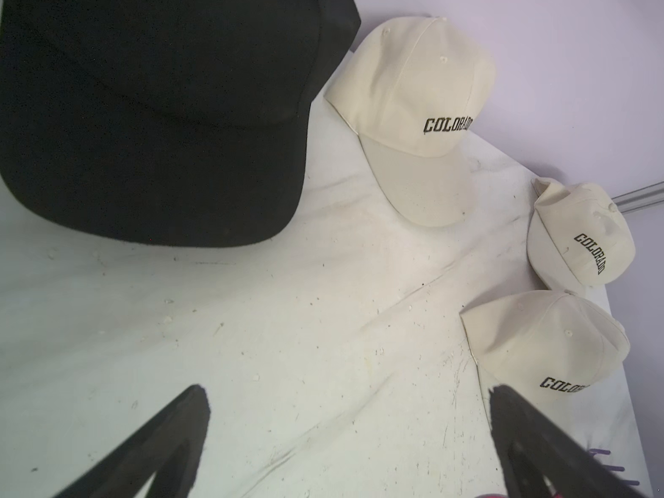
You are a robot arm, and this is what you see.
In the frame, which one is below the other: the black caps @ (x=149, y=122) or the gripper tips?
the gripper tips
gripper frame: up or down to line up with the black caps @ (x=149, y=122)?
up
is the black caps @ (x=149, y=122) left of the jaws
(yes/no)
yes
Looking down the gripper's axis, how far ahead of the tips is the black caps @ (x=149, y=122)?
roughly 12.3 cm
